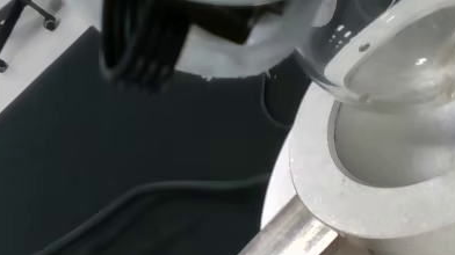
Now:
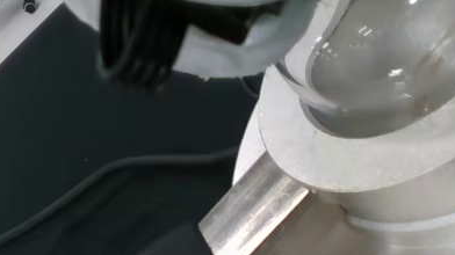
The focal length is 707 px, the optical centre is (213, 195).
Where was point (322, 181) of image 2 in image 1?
[350, 227]
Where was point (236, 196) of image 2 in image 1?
[268, 236]
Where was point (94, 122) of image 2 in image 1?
[120, 147]
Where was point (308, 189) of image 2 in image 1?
[337, 233]
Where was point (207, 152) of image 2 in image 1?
[229, 179]
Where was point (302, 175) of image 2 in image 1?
[331, 220]
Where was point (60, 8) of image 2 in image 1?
[87, 34]
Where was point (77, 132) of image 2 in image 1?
[103, 157]
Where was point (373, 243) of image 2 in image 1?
out of view
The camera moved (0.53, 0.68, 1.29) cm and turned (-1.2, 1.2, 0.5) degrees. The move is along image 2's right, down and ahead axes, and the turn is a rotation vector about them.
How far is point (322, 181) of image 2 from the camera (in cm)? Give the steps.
In image 1: (350, 227)
Lens distortion: small
Without the rotation = (350, 227) rotated by (1.2, -1.2, -0.5) degrees = (335, 211)
Shift in y = 211 - 181 = 30 px
Pixels from centre = 211 - 195 = 16 px
Depth = (focal length * move down - pixels from centre * move ahead) / shift = (707 * 0.68 - 16 * 1.29) / 30 = (480.76 - 20.64) / 30 = 460.12 / 30 = 15.3 cm
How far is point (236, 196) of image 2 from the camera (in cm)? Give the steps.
In image 1: (268, 236)
Lens distortion: small
Without the rotation = (268, 236) rotated by (1.2, -1.2, -0.5) degrees = (253, 221)
Shift in y = 221 - 196 = 25 px
Pixels from centre = 221 - 195 = 26 px
Depth = (focal length * move down - pixels from centre * move ahead) / shift = (707 * 0.68 - 26 * 1.29) / 25 = (480.76 - 33.54) / 25 = 447.22 / 25 = 17.9 cm
